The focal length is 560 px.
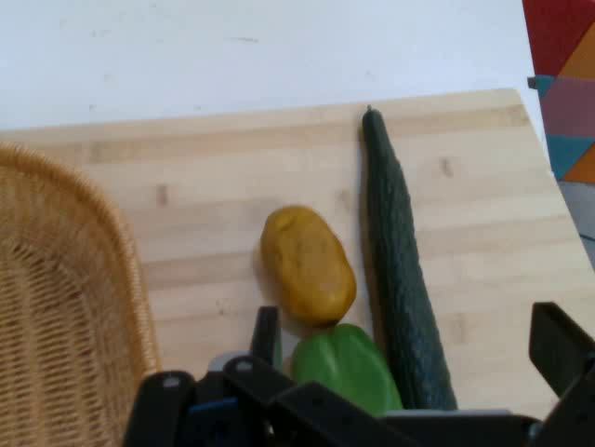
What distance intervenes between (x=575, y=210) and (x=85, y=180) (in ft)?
3.737

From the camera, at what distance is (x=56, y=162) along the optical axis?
401 mm

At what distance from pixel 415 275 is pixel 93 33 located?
16.04 inches

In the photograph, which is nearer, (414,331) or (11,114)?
(414,331)

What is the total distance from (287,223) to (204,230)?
92 millimetres

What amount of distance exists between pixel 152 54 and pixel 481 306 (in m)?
0.393

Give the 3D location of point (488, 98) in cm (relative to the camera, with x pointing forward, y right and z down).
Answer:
(54.7, 18.4, -12.0)

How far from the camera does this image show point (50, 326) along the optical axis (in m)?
0.416

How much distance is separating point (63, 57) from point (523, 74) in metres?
0.468

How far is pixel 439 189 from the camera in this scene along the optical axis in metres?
0.495

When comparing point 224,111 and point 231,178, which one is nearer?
point 231,178

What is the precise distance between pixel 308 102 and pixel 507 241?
22.7cm

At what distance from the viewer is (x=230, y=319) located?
0.429 m

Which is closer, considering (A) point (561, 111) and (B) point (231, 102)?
(B) point (231, 102)

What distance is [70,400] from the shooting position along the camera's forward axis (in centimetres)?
39.3

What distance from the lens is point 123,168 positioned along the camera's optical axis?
19.08 inches

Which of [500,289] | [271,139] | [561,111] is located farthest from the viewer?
[561,111]

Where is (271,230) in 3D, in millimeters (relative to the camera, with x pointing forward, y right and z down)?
(404, -20, 6)

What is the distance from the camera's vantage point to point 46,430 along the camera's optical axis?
1.256 feet

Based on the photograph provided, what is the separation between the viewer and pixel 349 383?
1.199ft

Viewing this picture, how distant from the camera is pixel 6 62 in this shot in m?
0.554

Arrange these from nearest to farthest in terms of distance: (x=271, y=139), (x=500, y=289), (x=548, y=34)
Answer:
(x=500, y=289)
(x=271, y=139)
(x=548, y=34)

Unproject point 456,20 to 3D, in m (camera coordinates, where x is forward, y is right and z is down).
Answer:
(0.623, 0.173, -0.223)
